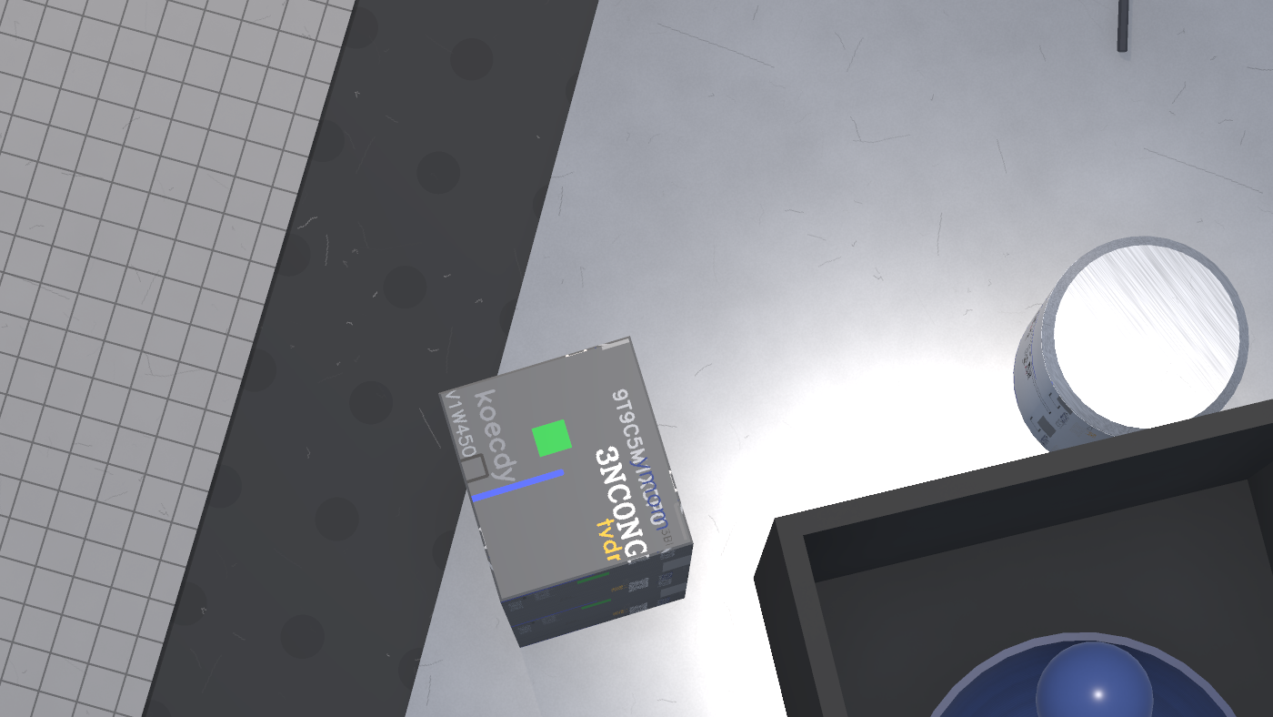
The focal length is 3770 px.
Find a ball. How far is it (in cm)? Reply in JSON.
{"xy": [1094, 683], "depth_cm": 136.4}
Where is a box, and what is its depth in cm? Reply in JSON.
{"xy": [571, 490], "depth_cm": 122.6}
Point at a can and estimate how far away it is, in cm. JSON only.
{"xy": [1130, 344], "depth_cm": 133.9}
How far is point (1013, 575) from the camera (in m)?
1.434
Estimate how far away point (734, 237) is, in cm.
145.6
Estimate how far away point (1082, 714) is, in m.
1.364
